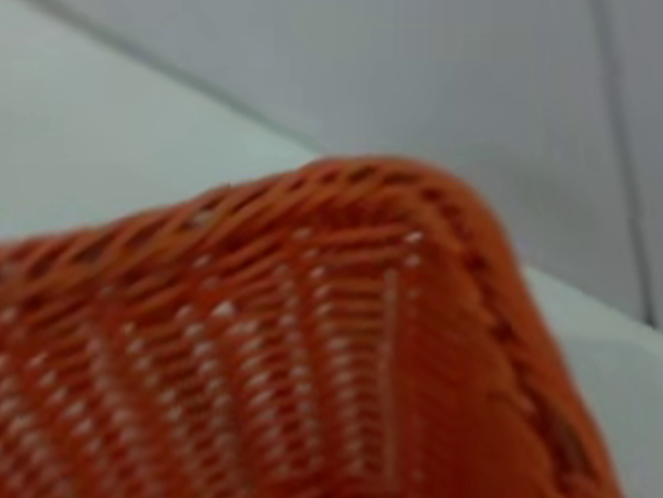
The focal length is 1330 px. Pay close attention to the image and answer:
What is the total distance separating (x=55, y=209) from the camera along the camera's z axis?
19.29 inches

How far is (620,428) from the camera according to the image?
1.201 feet

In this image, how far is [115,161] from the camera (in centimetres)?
50.2

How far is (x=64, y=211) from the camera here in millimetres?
489

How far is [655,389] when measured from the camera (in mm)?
372

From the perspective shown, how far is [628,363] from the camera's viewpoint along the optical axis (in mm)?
381

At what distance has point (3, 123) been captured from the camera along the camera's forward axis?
0.533 m
